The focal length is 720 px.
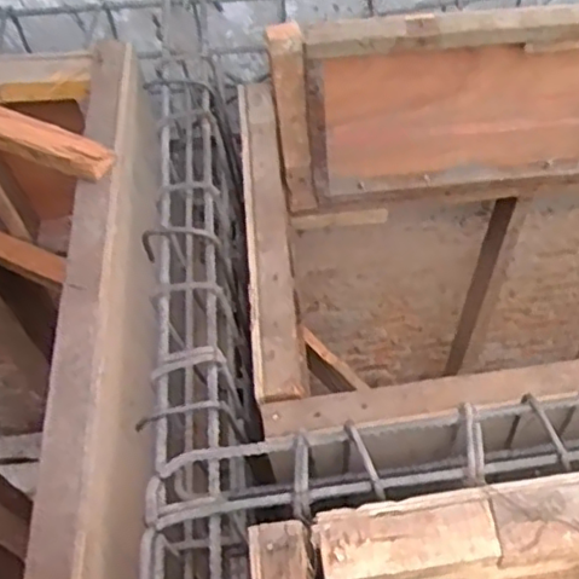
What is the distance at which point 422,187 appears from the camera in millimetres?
1405

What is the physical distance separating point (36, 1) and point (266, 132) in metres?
0.450

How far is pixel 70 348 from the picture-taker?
839 millimetres

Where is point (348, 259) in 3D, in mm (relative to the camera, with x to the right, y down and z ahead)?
(169, -84, 1969)

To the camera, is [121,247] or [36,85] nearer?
[121,247]

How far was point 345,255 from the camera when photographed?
6.423 feet

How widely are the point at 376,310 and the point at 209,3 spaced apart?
1.035m

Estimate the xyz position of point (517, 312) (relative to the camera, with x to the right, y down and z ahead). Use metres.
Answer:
(0.734, 0.073, 2.230)

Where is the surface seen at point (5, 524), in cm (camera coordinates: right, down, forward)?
(-40.8, 34.2, 113.3)

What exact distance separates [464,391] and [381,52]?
56.3cm

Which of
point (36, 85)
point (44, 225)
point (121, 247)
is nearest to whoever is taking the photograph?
point (121, 247)

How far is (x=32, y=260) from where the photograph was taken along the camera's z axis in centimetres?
133.8

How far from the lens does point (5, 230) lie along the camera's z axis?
4.699 ft

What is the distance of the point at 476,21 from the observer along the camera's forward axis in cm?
106.4

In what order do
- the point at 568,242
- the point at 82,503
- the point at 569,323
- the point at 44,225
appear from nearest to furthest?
the point at 82,503 < the point at 44,225 < the point at 568,242 < the point at 569,323

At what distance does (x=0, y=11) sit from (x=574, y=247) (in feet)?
5.055

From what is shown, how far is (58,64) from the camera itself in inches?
45.12

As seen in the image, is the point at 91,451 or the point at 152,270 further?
the point at 152,270

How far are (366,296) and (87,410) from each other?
1.334 metres

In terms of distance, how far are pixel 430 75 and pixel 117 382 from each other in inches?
27.97

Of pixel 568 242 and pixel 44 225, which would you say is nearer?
pixel 44 225

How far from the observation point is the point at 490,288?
5.801 ft

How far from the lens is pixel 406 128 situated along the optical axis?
50.96 inches
